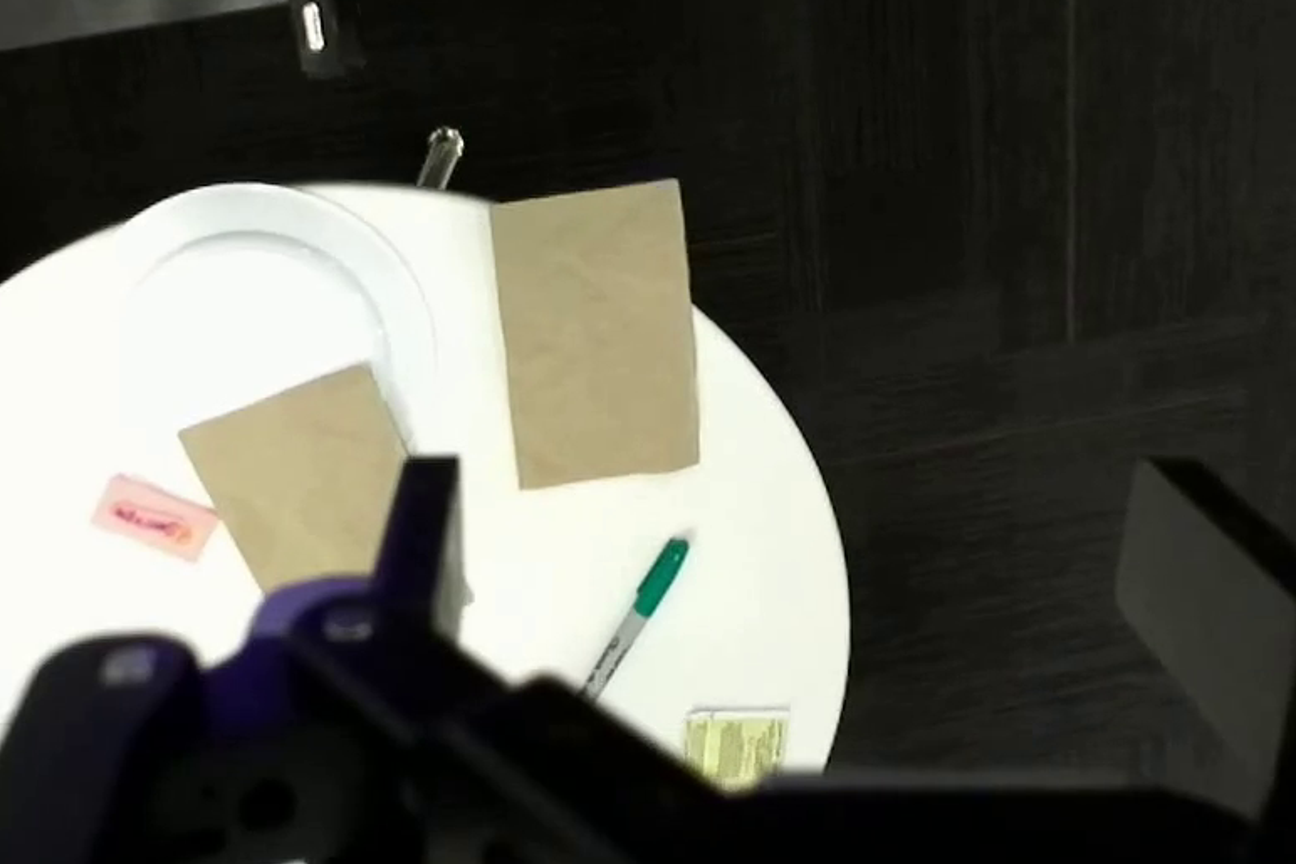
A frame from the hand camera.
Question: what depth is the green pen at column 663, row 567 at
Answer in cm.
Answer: I'd say 72.1 cm.

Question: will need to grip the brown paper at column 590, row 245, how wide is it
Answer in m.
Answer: 0.103 m wide.

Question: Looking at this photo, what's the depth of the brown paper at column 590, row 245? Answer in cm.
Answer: 65.3 cm.

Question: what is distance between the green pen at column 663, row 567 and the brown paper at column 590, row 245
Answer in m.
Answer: I'd say 0.199 m.

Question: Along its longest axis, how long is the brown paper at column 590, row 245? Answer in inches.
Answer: About 6.4 in.

